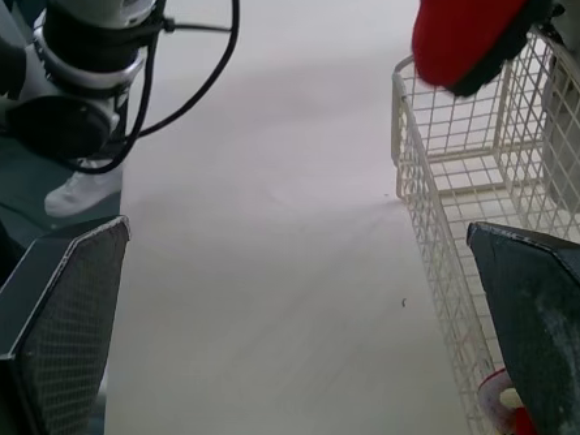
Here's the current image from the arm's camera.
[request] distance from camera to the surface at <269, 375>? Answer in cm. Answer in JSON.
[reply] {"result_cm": 31}
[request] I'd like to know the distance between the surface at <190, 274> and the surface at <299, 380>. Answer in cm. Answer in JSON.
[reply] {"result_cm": 11}
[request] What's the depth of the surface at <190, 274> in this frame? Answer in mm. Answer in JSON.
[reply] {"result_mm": 359}
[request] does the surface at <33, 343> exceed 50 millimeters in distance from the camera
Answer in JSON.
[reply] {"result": true}
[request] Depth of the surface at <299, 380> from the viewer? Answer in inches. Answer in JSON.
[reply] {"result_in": 12}
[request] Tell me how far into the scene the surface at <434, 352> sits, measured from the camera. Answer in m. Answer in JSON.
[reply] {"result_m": 0.30}
